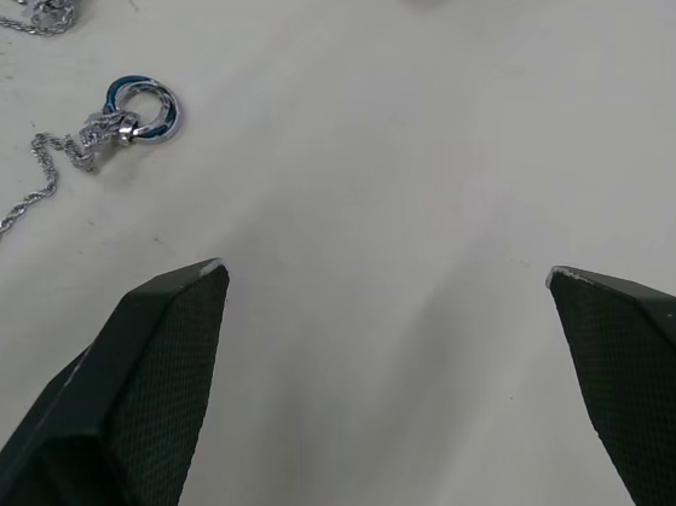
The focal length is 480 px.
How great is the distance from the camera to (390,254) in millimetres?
146

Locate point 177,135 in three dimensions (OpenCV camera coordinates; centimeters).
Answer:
(-4.9, -3.6, 14.5)

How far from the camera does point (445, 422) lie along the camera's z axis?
0.444ft

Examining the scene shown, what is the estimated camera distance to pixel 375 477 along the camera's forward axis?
129 mm

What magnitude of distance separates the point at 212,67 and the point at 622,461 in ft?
0.49

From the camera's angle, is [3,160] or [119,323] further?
[3,160]

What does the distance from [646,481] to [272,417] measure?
0.281 feet

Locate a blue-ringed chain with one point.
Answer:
(132,122)

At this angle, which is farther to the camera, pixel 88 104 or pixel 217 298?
pixel 88 104

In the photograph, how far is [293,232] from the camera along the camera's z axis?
143 mm

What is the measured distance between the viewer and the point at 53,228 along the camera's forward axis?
133 mm

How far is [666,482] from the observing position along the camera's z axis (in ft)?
0.21

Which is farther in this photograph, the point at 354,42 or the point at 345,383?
the point at 354,42

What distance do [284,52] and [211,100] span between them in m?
0.03

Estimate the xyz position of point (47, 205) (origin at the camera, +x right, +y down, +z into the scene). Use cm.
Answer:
(-8.2, -1.3, 13.5)

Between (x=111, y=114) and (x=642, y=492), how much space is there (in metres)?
0.15

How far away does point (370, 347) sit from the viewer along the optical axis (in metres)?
0.14

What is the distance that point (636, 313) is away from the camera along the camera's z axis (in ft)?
0.23
